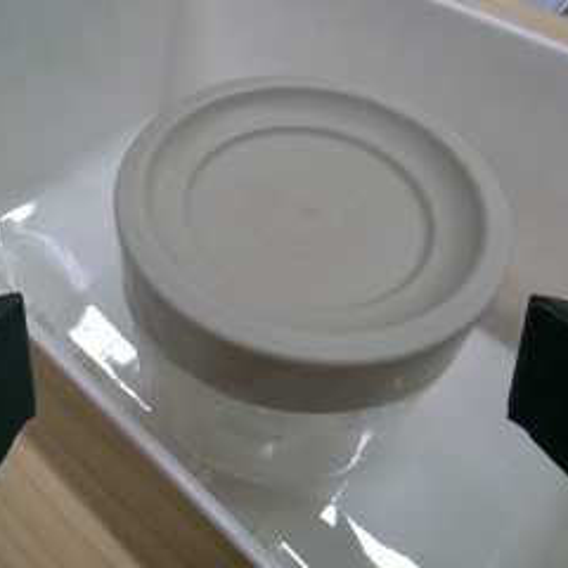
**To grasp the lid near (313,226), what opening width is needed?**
7.5 cm.

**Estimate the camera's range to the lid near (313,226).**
10.6 cm.

